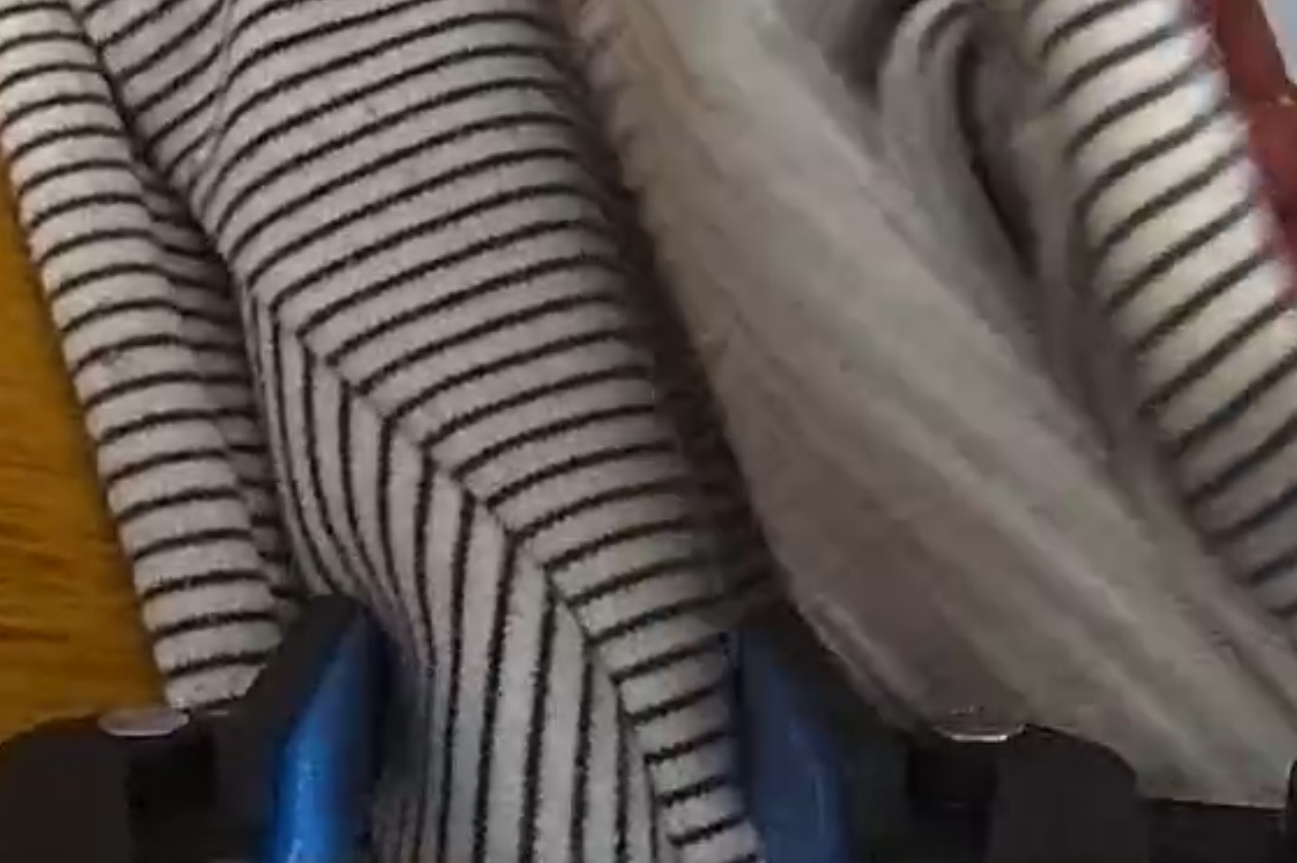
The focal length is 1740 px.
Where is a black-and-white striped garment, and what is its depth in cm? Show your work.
Pixel: (395, 119)
Edge pixels: (132, 569), (1196, 25)
Size in pixels = √((1196 - 132)² + (569 - 25)²) = 1195 px
Actual size ≈ 10.2 cm
Distance = focal length × actual size / size in pixels = 1740 × 10.2 / 1195 = 14.9 cm
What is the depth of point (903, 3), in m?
0.149
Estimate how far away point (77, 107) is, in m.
0.167
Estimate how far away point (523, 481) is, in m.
0.137
